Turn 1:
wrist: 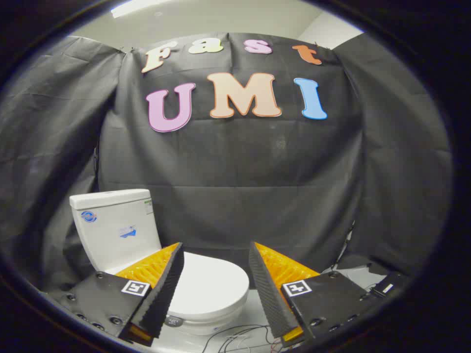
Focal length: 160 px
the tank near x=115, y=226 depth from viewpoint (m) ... 0.423
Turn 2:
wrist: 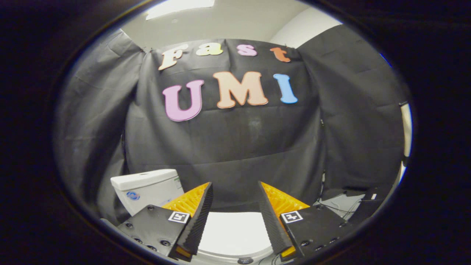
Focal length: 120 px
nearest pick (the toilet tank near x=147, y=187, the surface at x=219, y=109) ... toilet tank near x=147, y=187
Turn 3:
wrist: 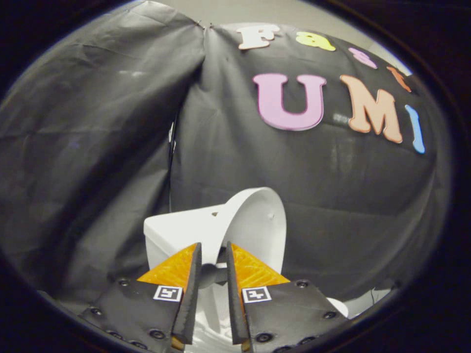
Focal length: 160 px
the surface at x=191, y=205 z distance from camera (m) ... 0.695
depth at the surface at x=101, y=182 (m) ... 0.380
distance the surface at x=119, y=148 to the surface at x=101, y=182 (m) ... 0.145
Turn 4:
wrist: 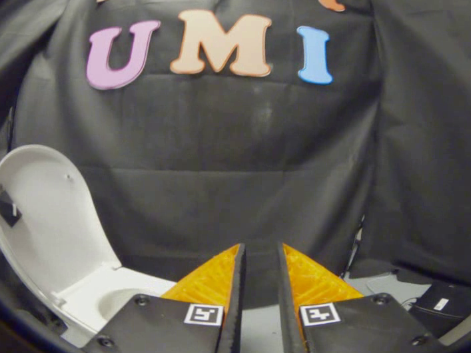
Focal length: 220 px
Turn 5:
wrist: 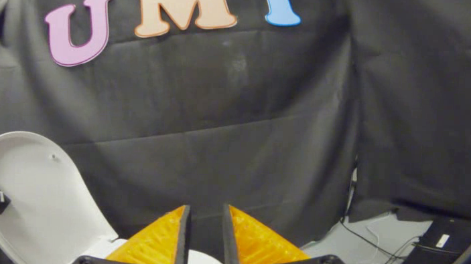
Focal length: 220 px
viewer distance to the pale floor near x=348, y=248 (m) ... 0.922
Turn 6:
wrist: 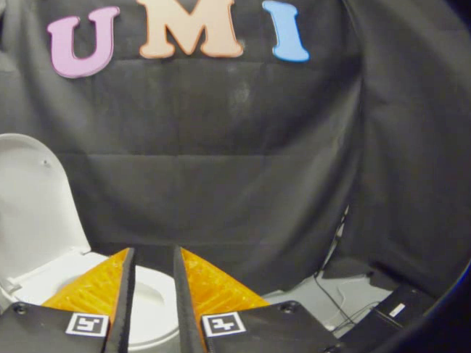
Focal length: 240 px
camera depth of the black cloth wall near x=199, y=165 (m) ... 0.796
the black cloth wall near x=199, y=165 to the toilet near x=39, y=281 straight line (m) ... 0.635
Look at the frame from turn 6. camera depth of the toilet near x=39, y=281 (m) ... 0.373
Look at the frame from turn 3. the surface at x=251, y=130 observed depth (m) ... 0.642
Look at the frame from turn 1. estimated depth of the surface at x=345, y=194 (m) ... 0.715
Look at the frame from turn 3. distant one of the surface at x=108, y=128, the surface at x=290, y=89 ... surface at x=290, y=89
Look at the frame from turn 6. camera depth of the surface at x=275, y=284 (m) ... 1.003
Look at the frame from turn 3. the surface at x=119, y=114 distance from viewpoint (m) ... 0.400
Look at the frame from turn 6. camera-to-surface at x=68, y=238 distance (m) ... 0.544
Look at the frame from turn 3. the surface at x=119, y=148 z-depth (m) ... 0.430
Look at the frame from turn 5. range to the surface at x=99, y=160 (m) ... 0.669
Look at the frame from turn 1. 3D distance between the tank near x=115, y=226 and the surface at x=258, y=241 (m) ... 0.678
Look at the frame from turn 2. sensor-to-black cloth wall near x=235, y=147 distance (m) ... 0.748
